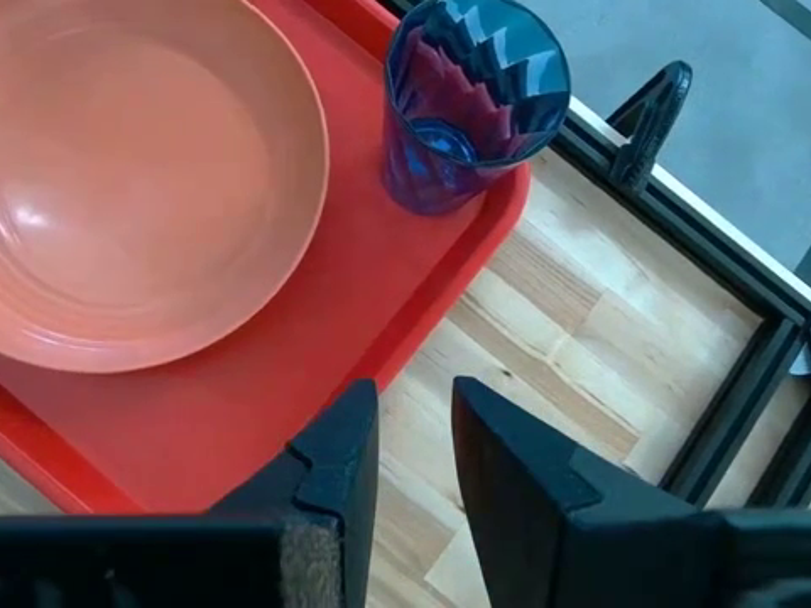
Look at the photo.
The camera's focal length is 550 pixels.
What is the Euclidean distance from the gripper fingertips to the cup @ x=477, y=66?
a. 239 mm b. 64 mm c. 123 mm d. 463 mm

a. 239 mm

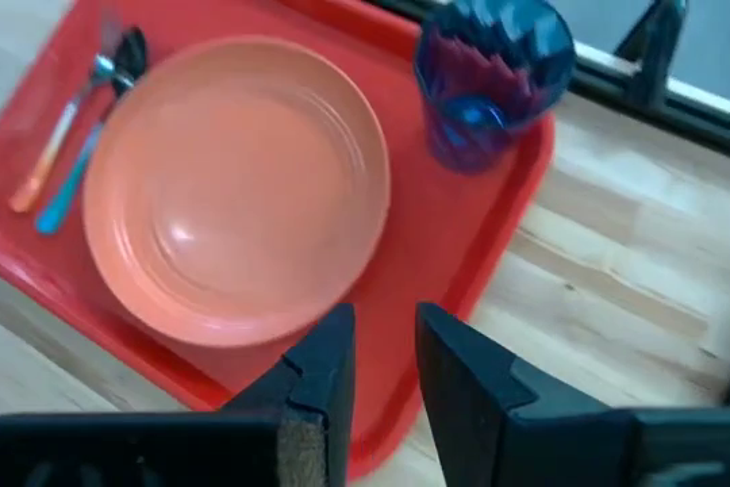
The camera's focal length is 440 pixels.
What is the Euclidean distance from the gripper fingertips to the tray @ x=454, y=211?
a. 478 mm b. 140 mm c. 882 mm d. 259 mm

d. 259 mm

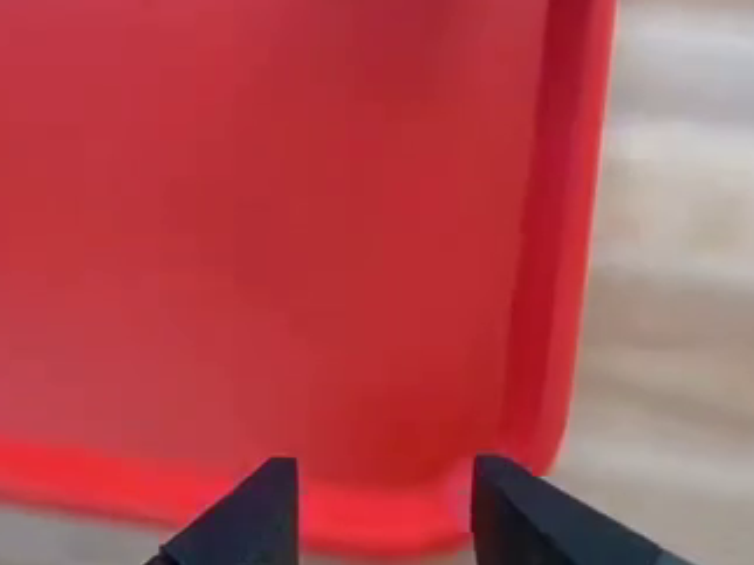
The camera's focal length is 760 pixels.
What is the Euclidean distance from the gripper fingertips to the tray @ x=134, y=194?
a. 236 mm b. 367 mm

a. 236 mm

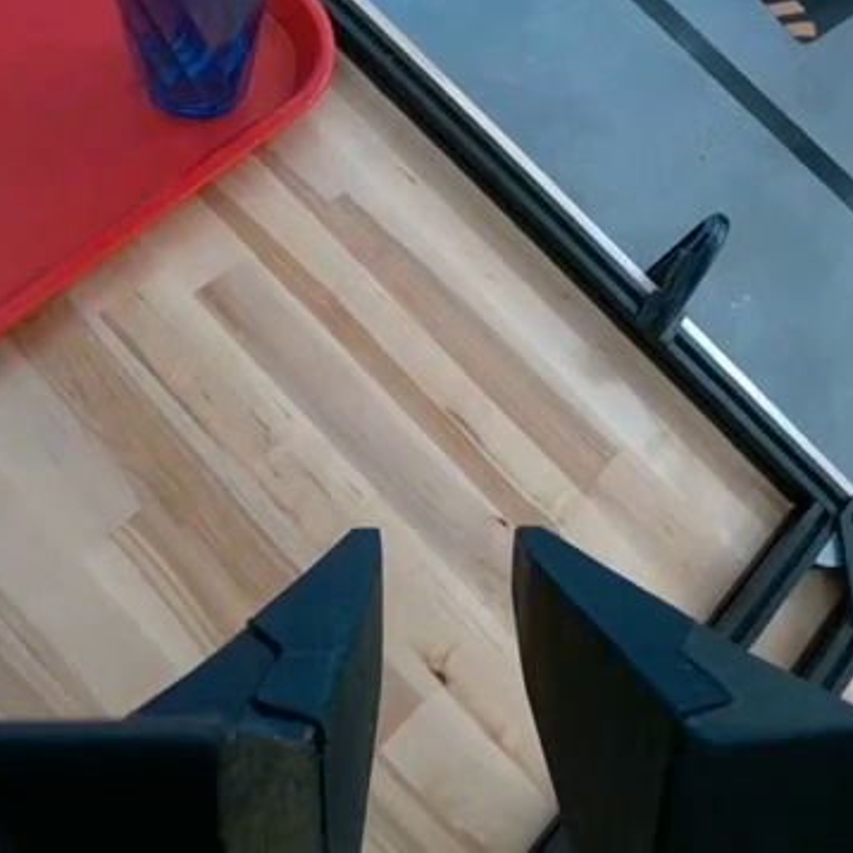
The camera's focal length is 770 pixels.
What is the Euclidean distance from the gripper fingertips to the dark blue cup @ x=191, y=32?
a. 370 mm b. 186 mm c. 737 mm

a. 370 mm

